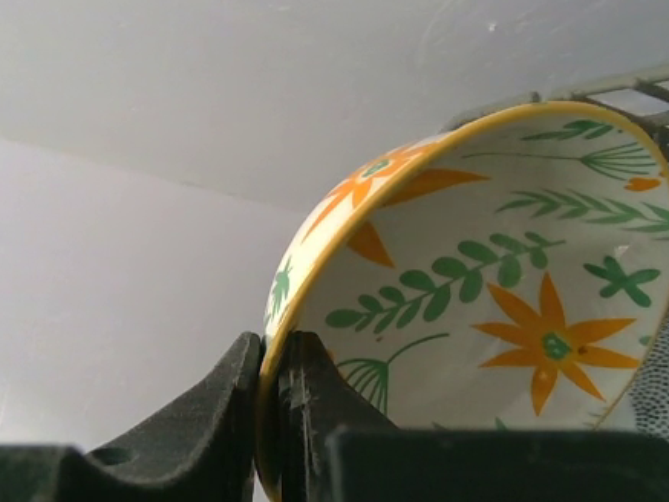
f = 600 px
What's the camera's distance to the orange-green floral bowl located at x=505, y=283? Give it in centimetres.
18.5 cm

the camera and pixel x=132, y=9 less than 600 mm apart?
Yes

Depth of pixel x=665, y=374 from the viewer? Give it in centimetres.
25.6 cm

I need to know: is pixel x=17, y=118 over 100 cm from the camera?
No

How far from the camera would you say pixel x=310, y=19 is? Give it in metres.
0.312 m

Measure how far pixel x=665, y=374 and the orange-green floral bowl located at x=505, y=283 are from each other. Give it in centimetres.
12.0 cm

